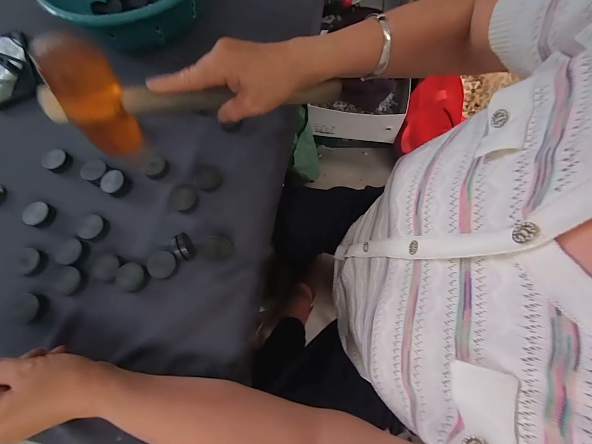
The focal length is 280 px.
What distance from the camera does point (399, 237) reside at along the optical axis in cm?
25.3

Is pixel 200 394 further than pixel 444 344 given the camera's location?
Yes

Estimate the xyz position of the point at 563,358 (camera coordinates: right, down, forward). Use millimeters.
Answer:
(121, 62, 125)

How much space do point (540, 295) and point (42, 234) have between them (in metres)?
0.506

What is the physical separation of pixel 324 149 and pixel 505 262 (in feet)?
2.840

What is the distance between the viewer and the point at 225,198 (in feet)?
1.222

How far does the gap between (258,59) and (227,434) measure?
1.108ft

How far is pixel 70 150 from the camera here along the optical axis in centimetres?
40.9

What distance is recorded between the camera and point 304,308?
695 millimetres

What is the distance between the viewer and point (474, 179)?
190 millimetres

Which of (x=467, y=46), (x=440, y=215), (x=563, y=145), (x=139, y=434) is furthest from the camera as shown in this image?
(x=467, y=46)

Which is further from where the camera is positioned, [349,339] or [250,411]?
[349,339]

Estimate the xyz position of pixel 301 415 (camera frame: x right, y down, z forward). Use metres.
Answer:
(0.005, 0.178, 0.254)

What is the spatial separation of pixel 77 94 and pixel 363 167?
0.832m

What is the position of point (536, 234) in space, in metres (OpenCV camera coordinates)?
(0.122, 0.006, 0.140)

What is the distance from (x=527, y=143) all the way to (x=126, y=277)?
39.5 cm

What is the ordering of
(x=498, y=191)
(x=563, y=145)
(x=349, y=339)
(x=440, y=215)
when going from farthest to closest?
(x=349, y=339) > (x=440, y=215) > (x=498, y=191) > (x=563, y=145)

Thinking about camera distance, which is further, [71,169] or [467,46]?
[71,169]

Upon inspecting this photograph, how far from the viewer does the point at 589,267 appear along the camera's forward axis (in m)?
0.123

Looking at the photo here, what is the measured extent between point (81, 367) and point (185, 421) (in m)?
0.114

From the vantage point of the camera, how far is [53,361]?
26.0cm

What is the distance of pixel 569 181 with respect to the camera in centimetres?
13.8

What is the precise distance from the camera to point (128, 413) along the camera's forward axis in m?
0.247
